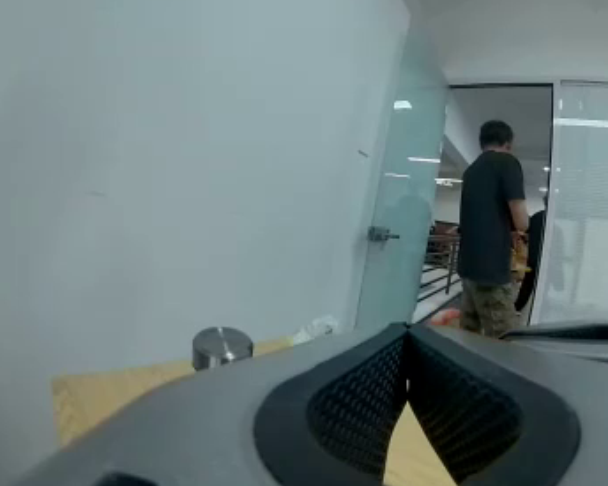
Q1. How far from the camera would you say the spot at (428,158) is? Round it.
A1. 163 cm

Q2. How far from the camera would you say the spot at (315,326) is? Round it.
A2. 65 cm

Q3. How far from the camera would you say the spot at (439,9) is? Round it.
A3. 170 cm

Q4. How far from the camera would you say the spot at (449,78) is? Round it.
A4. 169 cm

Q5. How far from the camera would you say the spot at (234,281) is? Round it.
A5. 94 cm

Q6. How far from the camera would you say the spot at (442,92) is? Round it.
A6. 163 cm

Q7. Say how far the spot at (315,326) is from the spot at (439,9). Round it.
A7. 285 cm

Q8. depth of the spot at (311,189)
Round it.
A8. 108 cm

